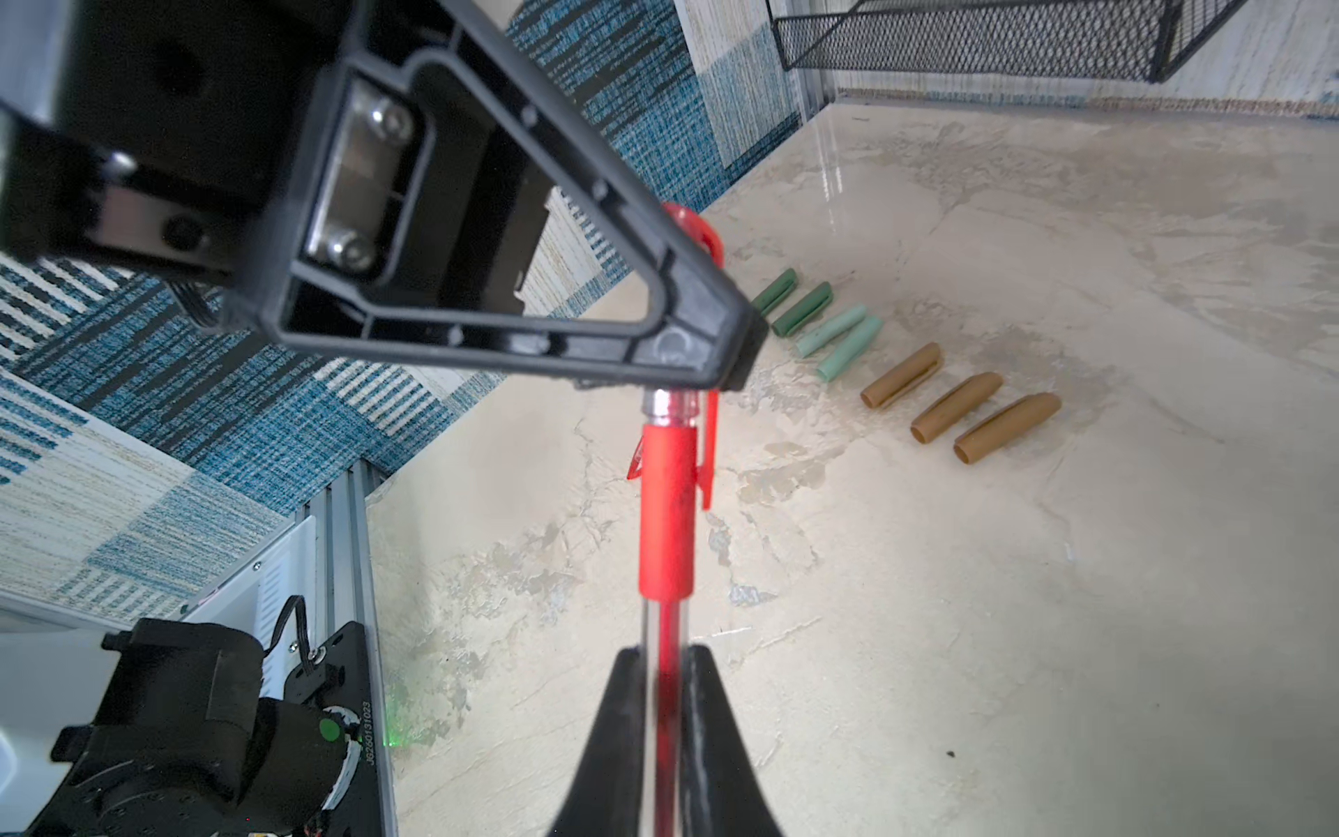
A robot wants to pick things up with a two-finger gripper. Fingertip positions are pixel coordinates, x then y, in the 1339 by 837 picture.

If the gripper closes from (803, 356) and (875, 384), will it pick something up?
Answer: No

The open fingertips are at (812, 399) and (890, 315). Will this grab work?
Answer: Yes

